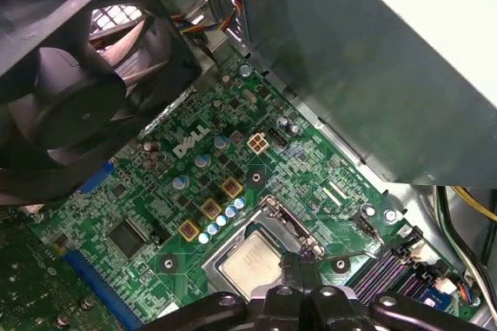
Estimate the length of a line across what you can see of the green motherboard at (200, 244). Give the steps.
Physical size: about 16.2 cm
Edge pixels: (126, 306), (327, 139)
Apparent size = sqrt((327 - 126)^2 + (306 - 139)^2) = 261 px
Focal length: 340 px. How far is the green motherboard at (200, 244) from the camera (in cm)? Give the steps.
Depth = focal length * physical size / apparent size = 340 * 16.2 / 261 = 21.1 cm
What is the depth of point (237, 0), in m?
0.171
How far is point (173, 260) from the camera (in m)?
0.212
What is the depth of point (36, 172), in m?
0.141
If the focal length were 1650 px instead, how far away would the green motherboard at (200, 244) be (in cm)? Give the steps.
Depth = focal length * physical size / apparent size = 1650 * 16.2 / 261 = 102.4 cm
